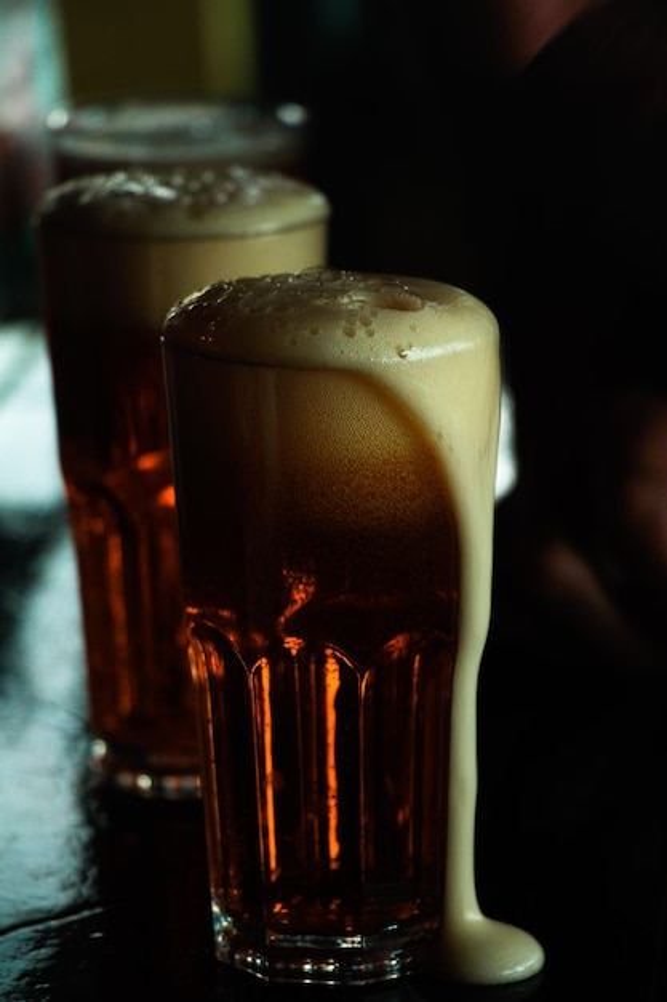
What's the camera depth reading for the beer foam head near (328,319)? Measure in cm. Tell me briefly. 56.6 cm from the camera.
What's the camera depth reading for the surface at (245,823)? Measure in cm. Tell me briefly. 61.6 cm from the camera.
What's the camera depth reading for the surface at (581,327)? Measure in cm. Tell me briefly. 76.4 cm from the camera.
